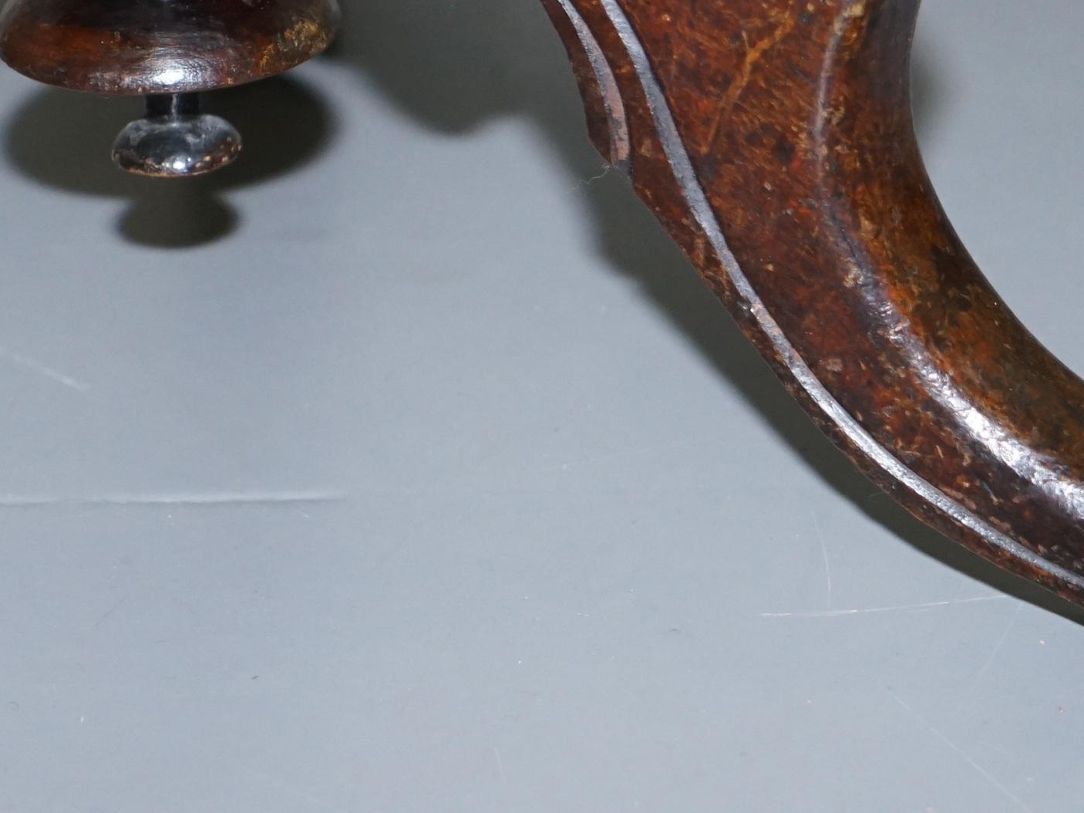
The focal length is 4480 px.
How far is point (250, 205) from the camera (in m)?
1.26
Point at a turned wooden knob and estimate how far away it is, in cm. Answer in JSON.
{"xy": [168, 30], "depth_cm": 111.1}
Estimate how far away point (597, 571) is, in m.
1.08
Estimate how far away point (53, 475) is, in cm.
111.9
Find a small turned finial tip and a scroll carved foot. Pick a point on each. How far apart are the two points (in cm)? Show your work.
Small turned finial tip: at (177, 141), depth ≈ 111.8 cm
Scroll carved foot: at (809, 129), depth ≈ 101.9 cm
Difference across the image ≈ 15.4 cm
Depth difference = 111.8 - 101.9 = 9.9 cm
Distance = sqrt(difference across the image^2 + depth difference^2) = sqrt(15.4^2 + 9.9^2) = 18.3 cm
